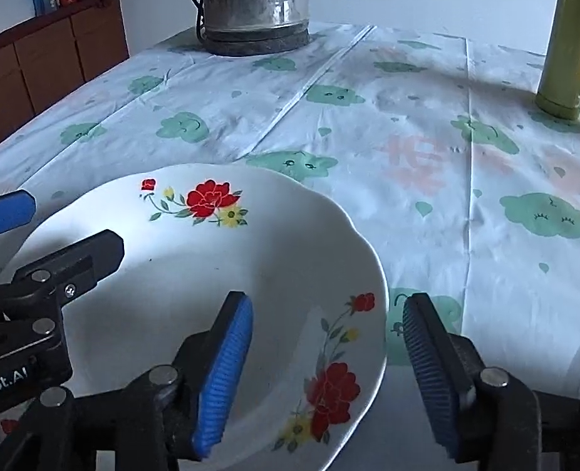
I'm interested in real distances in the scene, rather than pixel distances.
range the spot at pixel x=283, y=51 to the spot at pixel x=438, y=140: 29.0 centimeters
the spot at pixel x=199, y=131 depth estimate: 32.2 centimeters
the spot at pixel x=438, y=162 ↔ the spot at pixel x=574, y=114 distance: 22.2 centimeters
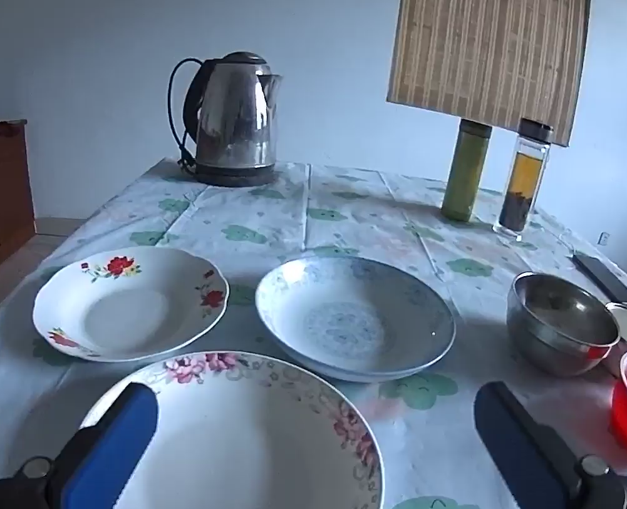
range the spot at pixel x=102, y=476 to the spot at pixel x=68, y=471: 1.1 centimeters
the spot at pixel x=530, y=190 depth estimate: 59.2 centimeters
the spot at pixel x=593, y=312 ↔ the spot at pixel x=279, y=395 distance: 33.1 centimeters
